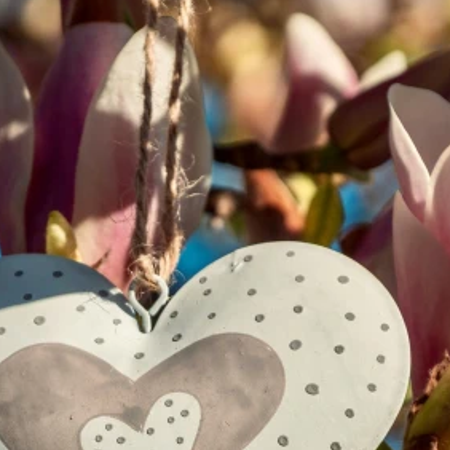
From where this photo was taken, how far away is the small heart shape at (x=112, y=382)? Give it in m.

It's roughly 0.340m from the lens.

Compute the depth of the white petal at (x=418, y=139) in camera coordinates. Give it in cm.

36.9cm.

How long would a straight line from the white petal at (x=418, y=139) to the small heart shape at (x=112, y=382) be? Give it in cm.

Roughly 8.4cm in a straight line.

